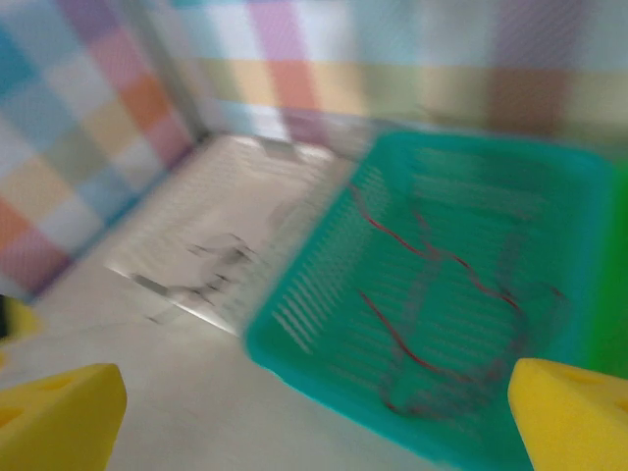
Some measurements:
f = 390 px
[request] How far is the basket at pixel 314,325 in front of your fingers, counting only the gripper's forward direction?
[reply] Something like 28.2 cm.
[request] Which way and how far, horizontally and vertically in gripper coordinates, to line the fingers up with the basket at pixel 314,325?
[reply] Shift 0.3 cm right and 21.2 cm down.
